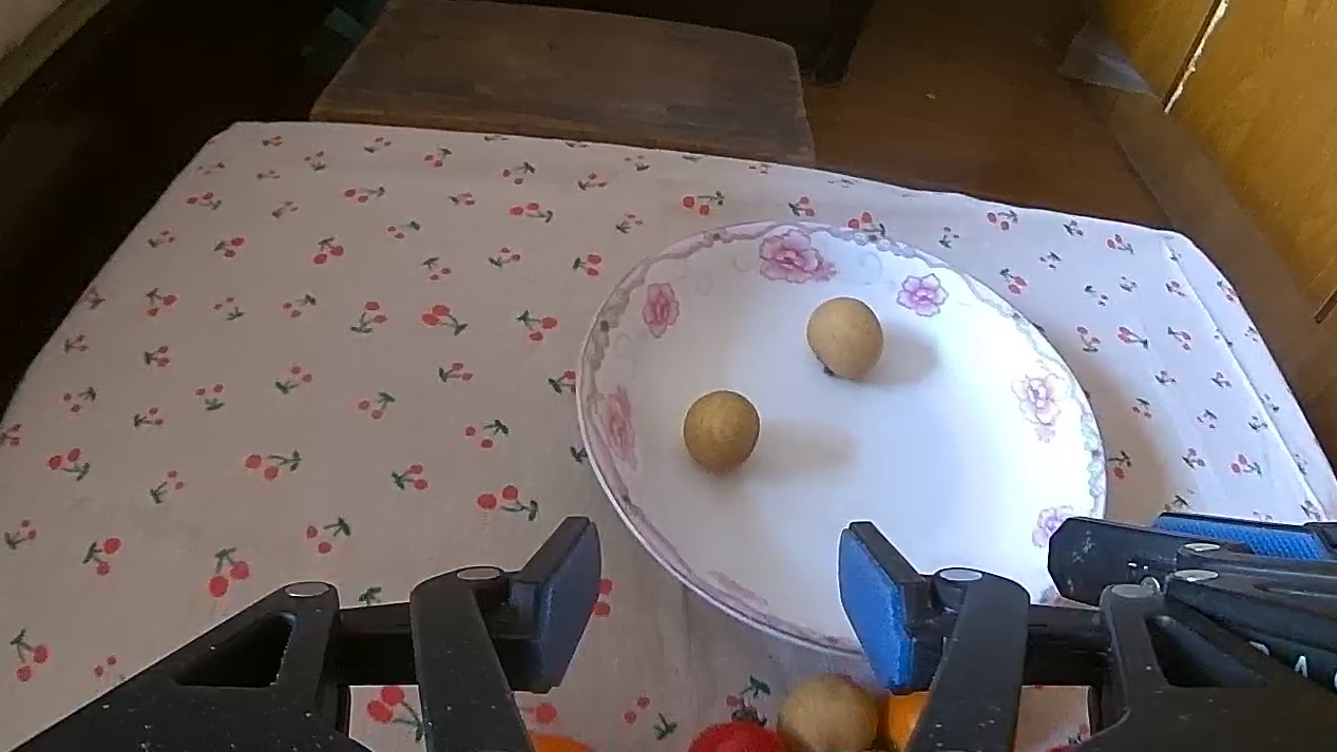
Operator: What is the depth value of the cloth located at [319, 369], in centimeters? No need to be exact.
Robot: roughly 26 cm
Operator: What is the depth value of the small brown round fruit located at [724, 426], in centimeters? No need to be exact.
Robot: roughly 25 cm
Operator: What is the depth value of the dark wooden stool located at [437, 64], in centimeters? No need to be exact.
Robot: roughly 42 cm
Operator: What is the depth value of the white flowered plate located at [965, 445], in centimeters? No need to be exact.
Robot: roughly 29 cm
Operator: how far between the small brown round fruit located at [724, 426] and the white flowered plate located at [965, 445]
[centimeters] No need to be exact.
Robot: roughly 10 cm
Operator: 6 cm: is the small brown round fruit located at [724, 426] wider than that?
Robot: no
